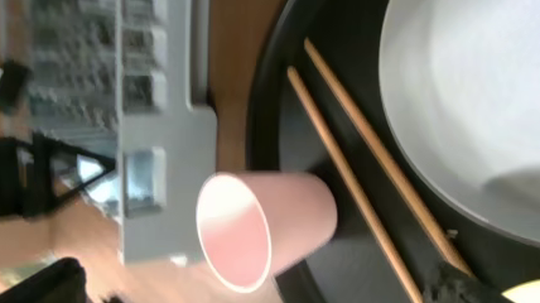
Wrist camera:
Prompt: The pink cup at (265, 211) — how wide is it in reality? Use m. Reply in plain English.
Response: It measures about 0.068 meters.

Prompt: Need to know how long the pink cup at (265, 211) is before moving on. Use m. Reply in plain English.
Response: I'd say 0.100 meters.

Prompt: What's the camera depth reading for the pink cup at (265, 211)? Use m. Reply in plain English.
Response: Looks like 0.254 meters.

